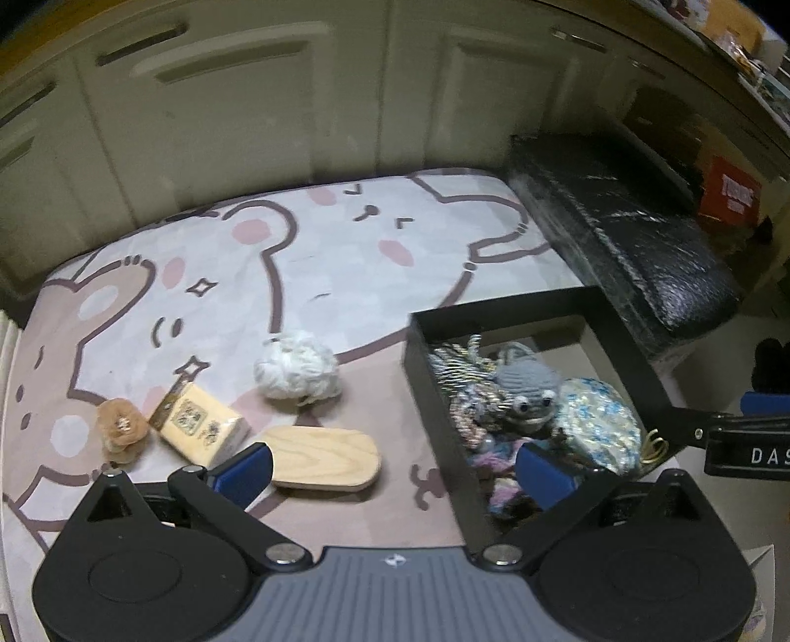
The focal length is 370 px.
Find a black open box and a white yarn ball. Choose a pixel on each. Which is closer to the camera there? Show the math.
Black open box: pixel (627, 341), depth ~ 30.3 cm
White yarn ball: pixel (296, 366), depth ~ 27.1 cm
Compare the depths: 27.1 < 30.3
Closer to the camera: white yarn ball
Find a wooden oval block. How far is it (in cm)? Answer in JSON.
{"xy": [321, 457], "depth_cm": 25.0}
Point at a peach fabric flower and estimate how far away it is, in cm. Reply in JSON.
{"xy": [121, 427], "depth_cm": 24.0}
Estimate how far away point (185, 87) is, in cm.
26.8
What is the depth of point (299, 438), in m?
0.255
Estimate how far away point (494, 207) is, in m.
0.453
